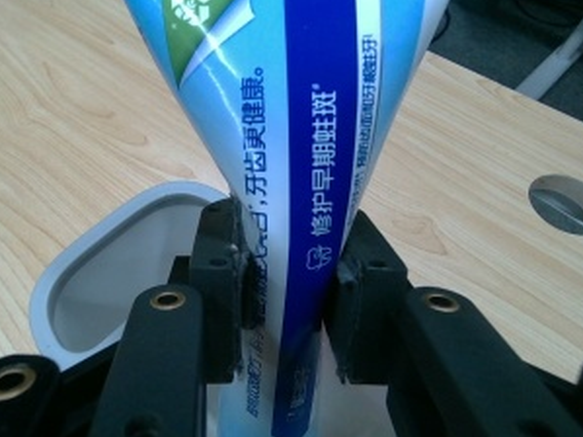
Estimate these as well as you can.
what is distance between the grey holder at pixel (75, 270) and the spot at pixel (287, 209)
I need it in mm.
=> ~93 mm
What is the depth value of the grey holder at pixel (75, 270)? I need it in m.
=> ~0.134 m
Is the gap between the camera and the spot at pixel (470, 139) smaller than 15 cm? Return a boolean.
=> false
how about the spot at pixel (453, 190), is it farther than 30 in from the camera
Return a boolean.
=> false
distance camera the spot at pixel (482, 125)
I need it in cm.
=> ~33.9 cm
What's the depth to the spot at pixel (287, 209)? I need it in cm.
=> ~7.6 cm
